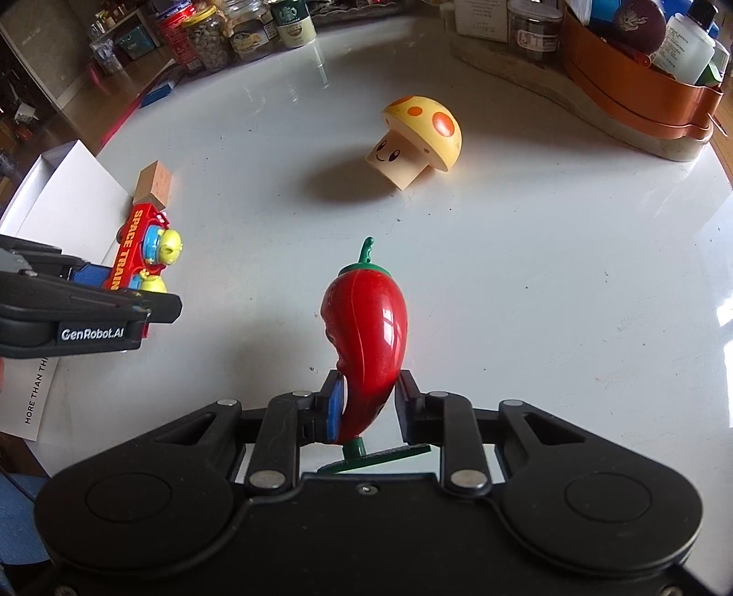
What is the depth separation between pixel (381,291) and pixel (478,205), the farther of the two? Approximately 4.0 inches
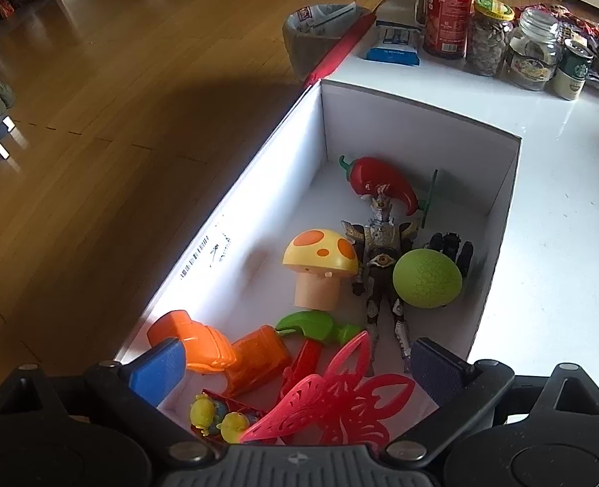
What is the depth separation between pixel (289,355) and pixel (346,122), the farther of the two? Approximately 2.5 inches
